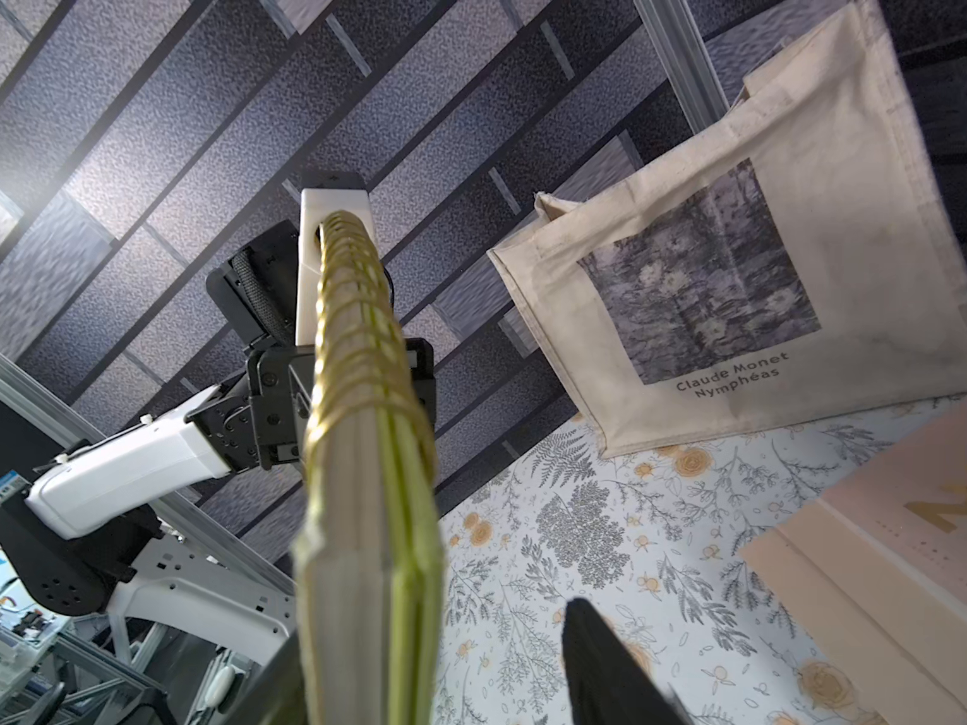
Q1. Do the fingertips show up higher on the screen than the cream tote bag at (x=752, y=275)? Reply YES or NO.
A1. NO.

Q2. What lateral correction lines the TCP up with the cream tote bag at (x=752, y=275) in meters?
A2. 0.282 m to the right.

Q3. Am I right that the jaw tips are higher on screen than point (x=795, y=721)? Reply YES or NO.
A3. YES.

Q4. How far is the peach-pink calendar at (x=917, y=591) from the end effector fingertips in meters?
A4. About 0.389 m.

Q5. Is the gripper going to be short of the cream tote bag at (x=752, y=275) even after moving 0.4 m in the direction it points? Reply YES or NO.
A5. NO.

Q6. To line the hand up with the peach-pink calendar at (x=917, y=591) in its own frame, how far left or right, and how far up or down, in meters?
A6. 0.324 m to the right, 0.163 m down.

